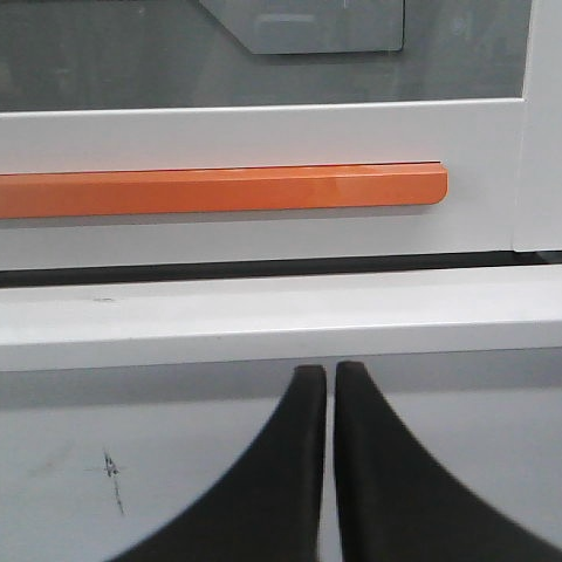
**Question:** fingertips to the white-framed sash @ column 555, row 117 under 17 cm?
**Answer:** No.

